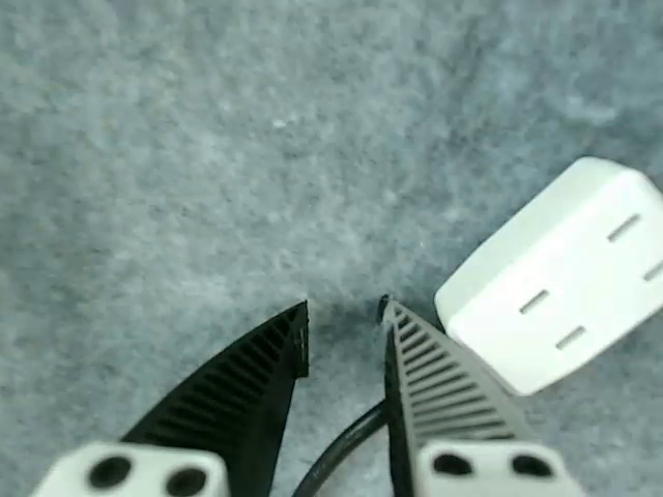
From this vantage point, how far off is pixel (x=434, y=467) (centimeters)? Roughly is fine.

7 centimeters.

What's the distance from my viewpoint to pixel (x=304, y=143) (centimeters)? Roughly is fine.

11 centimeters.

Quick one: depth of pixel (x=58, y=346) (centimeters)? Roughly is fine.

13 centimeters.

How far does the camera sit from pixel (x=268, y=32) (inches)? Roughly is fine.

4 inches.

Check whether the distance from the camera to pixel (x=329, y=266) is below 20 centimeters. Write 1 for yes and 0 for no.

1

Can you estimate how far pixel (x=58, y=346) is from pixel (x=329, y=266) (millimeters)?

82 millimeters.

